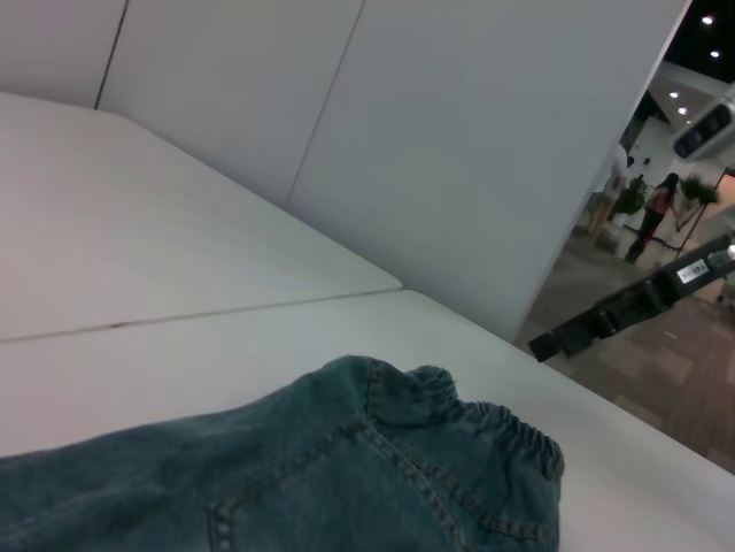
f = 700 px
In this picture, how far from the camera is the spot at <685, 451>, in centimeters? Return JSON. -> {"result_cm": 72.6}
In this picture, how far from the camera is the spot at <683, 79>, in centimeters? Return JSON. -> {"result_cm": 501.9}
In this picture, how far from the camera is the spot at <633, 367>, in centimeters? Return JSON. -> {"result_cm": 338.7}
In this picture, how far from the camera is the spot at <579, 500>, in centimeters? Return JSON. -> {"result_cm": 52.9}
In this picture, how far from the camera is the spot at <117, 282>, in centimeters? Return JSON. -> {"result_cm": 56.4}
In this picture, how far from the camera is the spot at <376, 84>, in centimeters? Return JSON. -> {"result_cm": 94.9}
